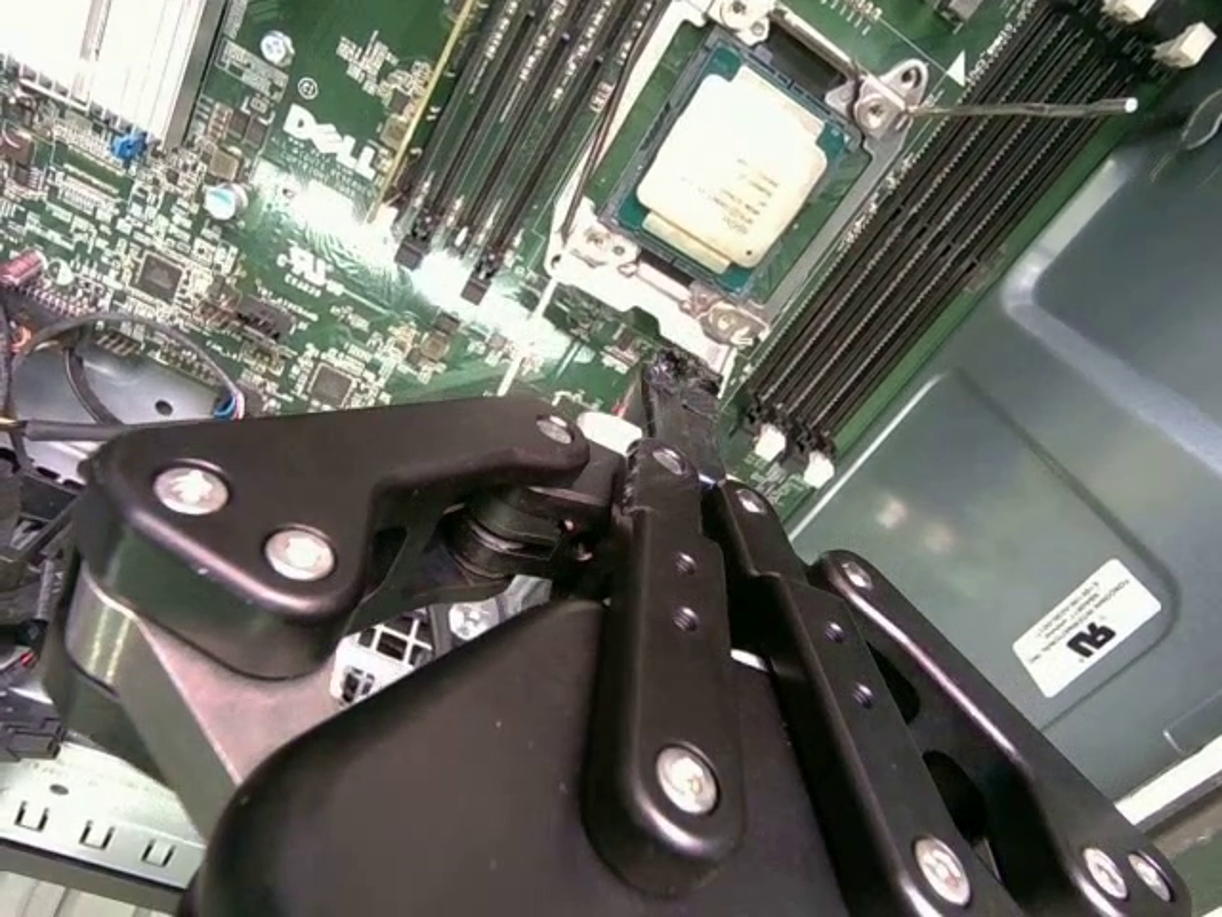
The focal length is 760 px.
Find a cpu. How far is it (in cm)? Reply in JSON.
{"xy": [736, 161], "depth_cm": 20.7}
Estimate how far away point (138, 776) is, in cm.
22.1
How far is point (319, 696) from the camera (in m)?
0.069
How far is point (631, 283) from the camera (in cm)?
22.3
